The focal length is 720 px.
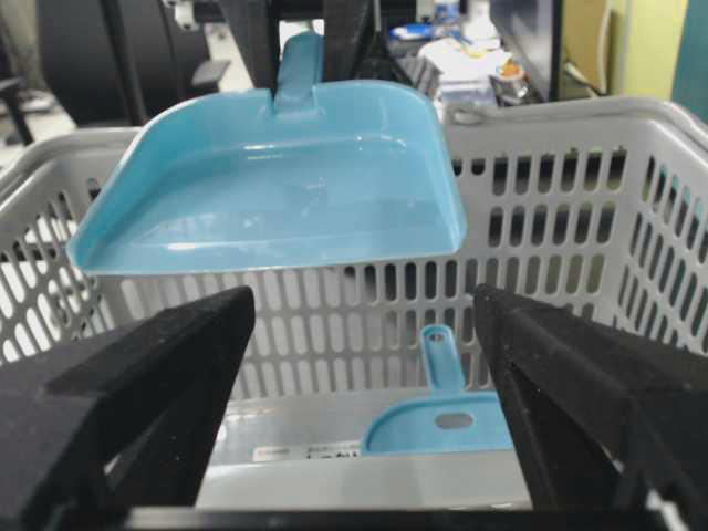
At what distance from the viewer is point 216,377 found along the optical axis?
0.146 meters

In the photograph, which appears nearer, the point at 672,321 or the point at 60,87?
the point at 672,321

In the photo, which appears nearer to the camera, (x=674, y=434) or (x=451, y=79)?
(x=674, y=434)

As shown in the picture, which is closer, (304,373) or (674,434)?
(674,434)

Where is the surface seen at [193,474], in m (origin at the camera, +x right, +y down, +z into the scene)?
(-0.028, 0.036, 0.130)

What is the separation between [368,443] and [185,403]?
12.41 inches

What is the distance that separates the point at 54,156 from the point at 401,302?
256mm

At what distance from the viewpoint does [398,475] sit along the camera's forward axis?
228 millimetres

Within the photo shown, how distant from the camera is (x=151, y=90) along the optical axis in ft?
6.122

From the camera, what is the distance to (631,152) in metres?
0.477

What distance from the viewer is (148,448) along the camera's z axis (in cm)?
12.1

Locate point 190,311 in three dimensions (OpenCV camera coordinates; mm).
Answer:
(-29, 6, 132)

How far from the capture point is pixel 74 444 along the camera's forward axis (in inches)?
3.32

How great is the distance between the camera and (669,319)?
44.8 cm

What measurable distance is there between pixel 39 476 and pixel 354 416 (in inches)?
16.54

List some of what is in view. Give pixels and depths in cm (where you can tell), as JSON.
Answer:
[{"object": "holed handle", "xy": [454, 415], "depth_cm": 44.7}, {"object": "dustpan", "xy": [277, 187]}]

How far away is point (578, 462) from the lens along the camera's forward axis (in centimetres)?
11.9

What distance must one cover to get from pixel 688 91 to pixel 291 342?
65.5 centimetres
